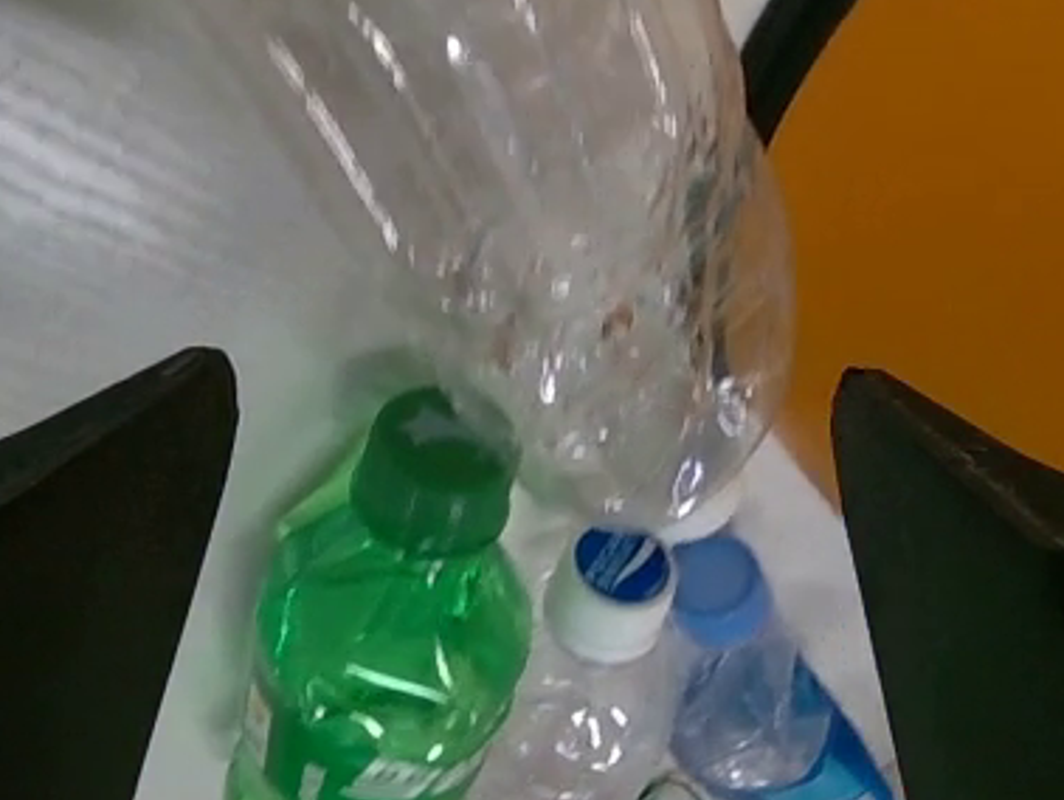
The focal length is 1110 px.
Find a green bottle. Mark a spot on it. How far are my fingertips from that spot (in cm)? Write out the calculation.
Where the fingertips would meet: pixel (526, 379), depth ≈ 14.9 cm
Green bottle: pixel (392, 618), depth ≈ 22.8 cm
Ahead = object depth − fingertip depth = 22.8 − 14.9 = 7.9 cm
Right of the fingertips ≈ -3.1 cm
Down from the fingertips ≈ 5.8 cm
Total distance = √(ahead² + right² + down²) = √(7.9² + (-3.1)² + 5.8²) = 10.3 cm
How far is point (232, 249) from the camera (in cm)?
19.5
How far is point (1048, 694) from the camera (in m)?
0.081
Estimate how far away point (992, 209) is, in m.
0.187
